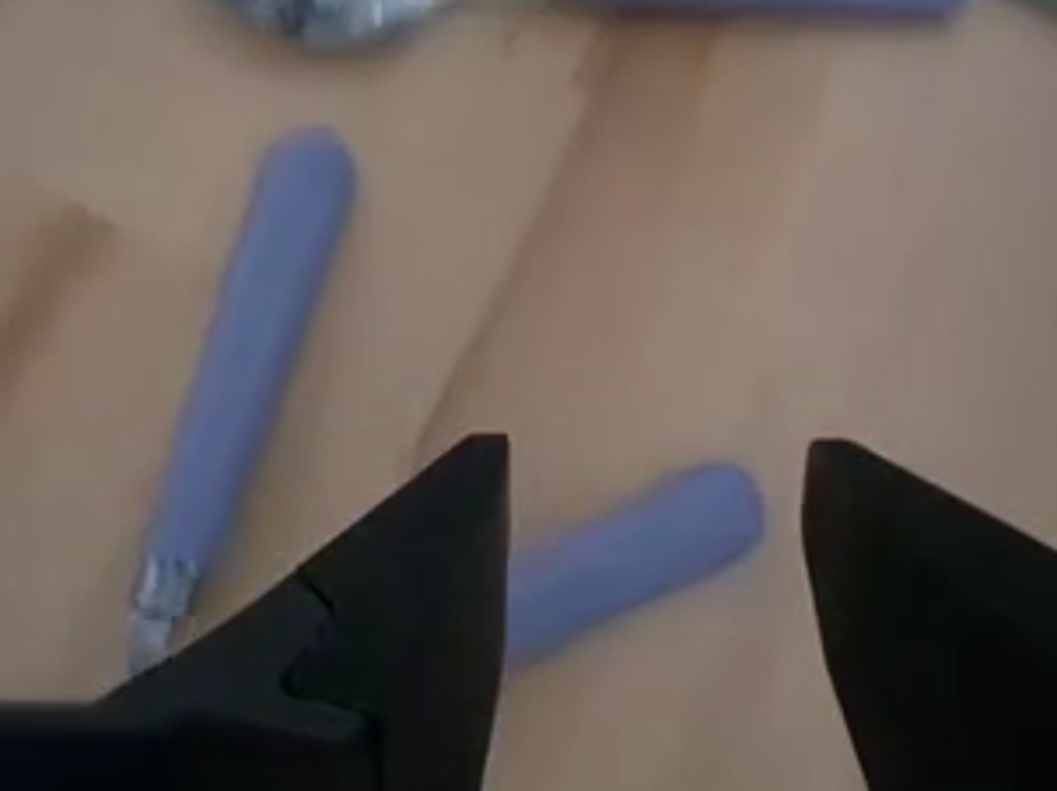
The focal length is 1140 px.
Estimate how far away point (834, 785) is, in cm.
20.0
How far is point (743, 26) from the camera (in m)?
0.244
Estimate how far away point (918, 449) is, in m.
0.221
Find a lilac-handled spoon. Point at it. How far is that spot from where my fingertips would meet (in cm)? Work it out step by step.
Where the fingertips would meet: pixel (675, 502), depth ≈ 11.0 cm
Lilac-handled spoon: pixel (635, 551), depth ≈ 20.5 cm
Ahead = object depth - fingertip depth = 20.5 - 11.0 = 9.5 cm
Right of the fingertips ≈ 0.2 cm
Down from the fingertips ≈ 2.5 cm
Total distance = √(ahead² + right² + down²) = √(9.5² + 0.2² + 2.5²) = 9.8 cm
